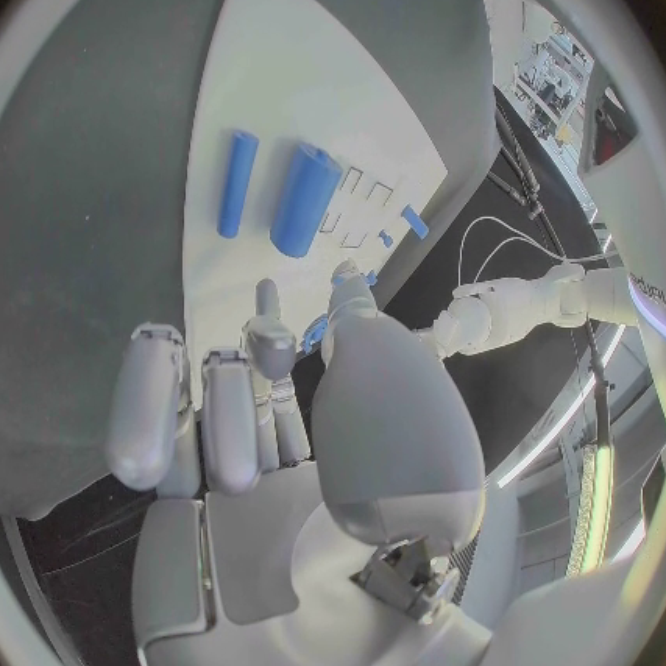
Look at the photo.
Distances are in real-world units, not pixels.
1. Distance between the point at (301, 279) and the point at (367, 261) please
No need to be exact.
Roughly 14 centimetres.
2. need distance the point at (267, 128) to the point at (333, 150)
No need to be exact.
Roughly 6 centimetres.
3. From where the camera is, is the point at (240, 308) the more distant one compared to the point at (384, 125)? (yes/no)
Yes.
